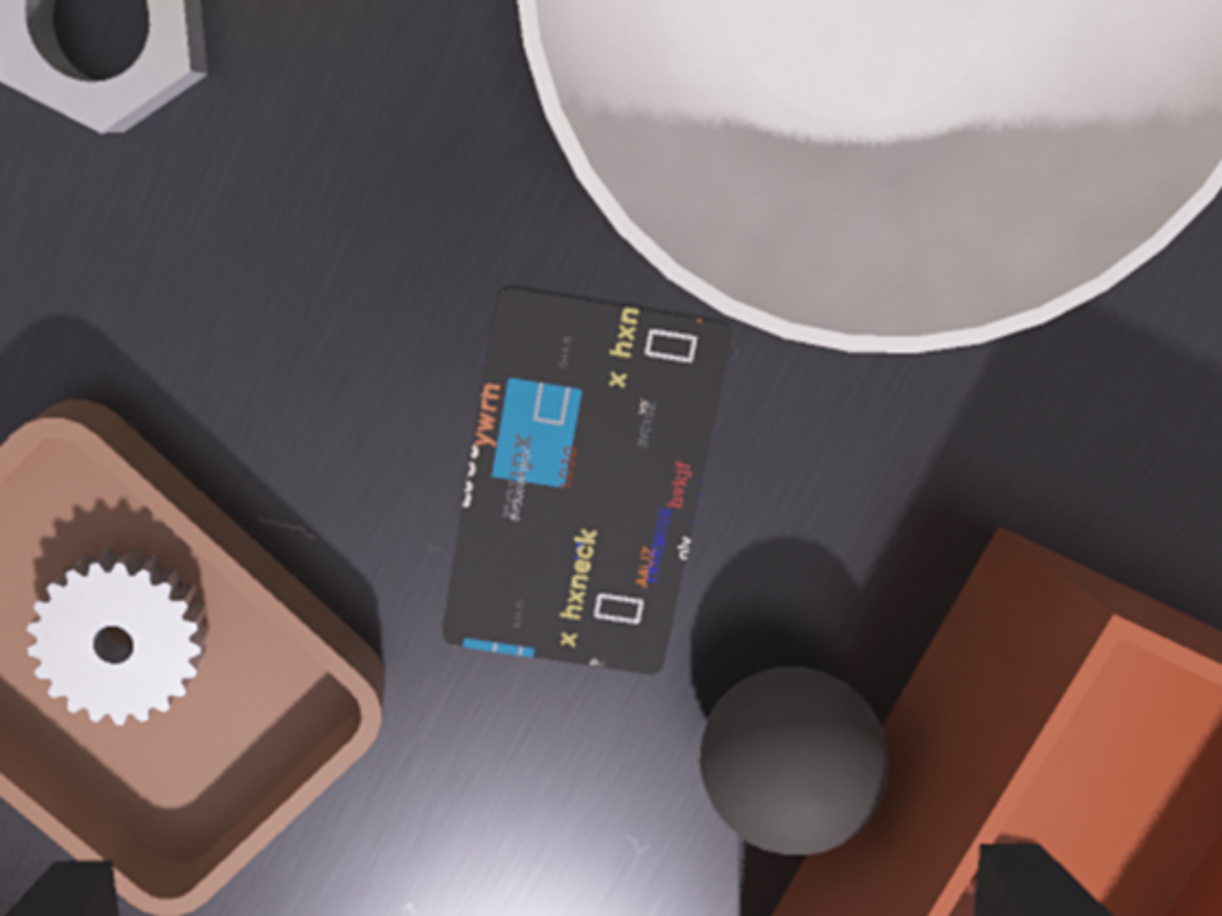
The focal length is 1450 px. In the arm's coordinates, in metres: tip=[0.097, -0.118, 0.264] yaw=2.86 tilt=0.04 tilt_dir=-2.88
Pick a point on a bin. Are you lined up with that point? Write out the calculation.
Bin: at (1128, 802)
Going straight down, the gripper lands at: (493, 372)
Error right in the picture ≈ 0.154 m
Error up in the picture ≈ -0.112 m
Picture right, in the arm's axes = (cos(yaw), sin(yaw)) = (cos(2.86), sin(2.86)) = (-0.961, 0.278)
Picture up, in the arm's axes = (-sin(yaw), cos(yaw)) = (-0.278, -0.961)
Move = error right × picture right + error up × picture up = 0.154 × (-0.961, 0.278) + (-0.112) × (-0.278, -0.961) = (-0.117, 0.150) m
Target = tip + move = (0.097, -0.118) + (-0.117, 0.150) = (-0.020, 0.032) m
Length of the move = √((-0.117)² + 0.150²) = 0.190 m
Lined up (within 0.02 m)? 0.190 ≥ 0.02, so no
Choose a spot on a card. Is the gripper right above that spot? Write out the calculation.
Card: at (584, 481)
Going straight down, the gripper lands at: (493, 372)
Error right in the picture ≈ 0.020 m
Error up in the picture ≈ -0.026 m
Picture right, in the arm's axes = (cos(yaw), sin(yaw)) = (cos(2.86), sin(2.86)) = (-0.961, 0.278)
Picture up, in the arm's axes = (-sin(yaw), cos(yaw)) = (-0.278, -0.961)
Move = error right × picture right + error up × picture up = 0.020 × (-0.961, 0.278) + (-0.026) × (-0.278, -0.961) = (-0.012, 0.031) m
Target = tip + move = (0.097, -0.118) + (-0.012, 0.031) = (0.085, -0.087) m
Length of the move = √((-0.012)² + 0.031²) = 0.033 m
Lined up (within 0.02 m)? 0.033 ≥ 0.02, so no
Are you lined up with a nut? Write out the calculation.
Nut: at (67, 86)
Going straight down, the gripper lands at: (493, 372)
Error right in the picture ≈ -0.084 m
Error up in the picture ≈ 0.064 m
Picture right, in the arm's axes = (cos(yaw), sin(yaw)) = (cos(2.86), sin(2.86)) = (-0.961, 0.278)
Picture up, in the arm's axes = (-sin(yaw), cos(yaw)) = (-0.278, -0.961)
Move = error right × picture right + error up × picture up = -0.084 × (-0.961, 0.278) + 0.064 × (-0.278, -0.961) = (0.063, -0.085) m
Target = tip + move = (0.097, -0.118) + (0.063, -0.085) = (0.160, -0.203) m
Length of the move = √(0.063² + (-0.085)²) = 0.106 m
Lined up (within 0.02 m)? 0.106 ≥ 0.02, so no
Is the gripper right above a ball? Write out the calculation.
Ball: at (793, 760)
Going straight down, the gripper lands at: (493, 372)
Error right in the picture ≈ 0.062 m
Error up in the picture ≈ -0.080 m
Picture right, in the arm's axes = (cos(yaw), sin(yaw)) = (cos(2.86), sin(2.86)) = (-0.961, 0.278)
Picture up, in the arm's axes = (-sin(yaw), cos(yaw)) = (-0.278, -0.961)
Move = error right × picture right + error up × picture up = 0.062 × (-0.961, 0.278) + (-0.080) × (-0.278, -0.961) = (-0.037, 0.094) m
Target = tip + move = (0.097, -0.118) + (-0.037, 0.094) = (0.060, -0.024) m
Length of the move = √((-0.037)² + 0.094²) = 0.101 m
Lined up (within 0.02 m)? 0.101 ≥ 0.02, so no
